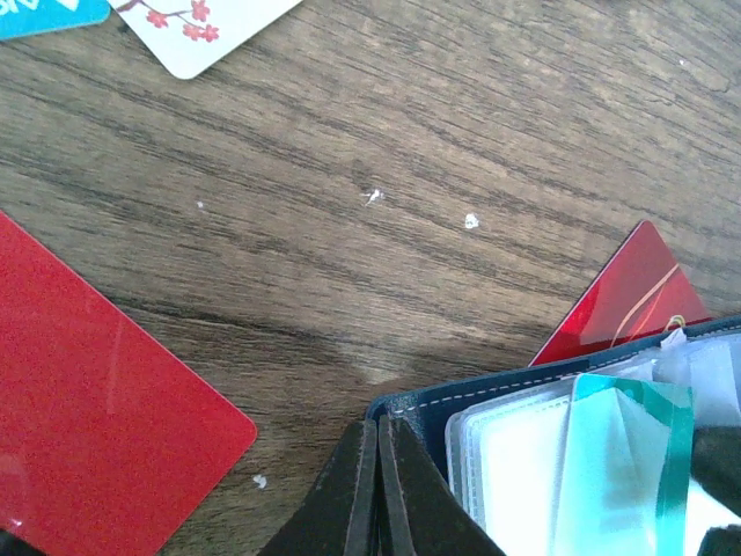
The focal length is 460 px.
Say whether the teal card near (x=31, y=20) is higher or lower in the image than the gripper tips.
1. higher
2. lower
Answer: 1
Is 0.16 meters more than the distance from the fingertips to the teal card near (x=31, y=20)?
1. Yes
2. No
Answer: 1
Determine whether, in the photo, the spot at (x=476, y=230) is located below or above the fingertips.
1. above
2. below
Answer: 1
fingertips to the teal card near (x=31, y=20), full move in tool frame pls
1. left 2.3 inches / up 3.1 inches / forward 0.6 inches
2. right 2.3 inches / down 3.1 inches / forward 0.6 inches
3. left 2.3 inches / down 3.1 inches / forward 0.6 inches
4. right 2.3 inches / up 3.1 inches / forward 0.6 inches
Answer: 1
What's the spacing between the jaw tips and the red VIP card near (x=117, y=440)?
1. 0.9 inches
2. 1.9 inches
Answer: 2
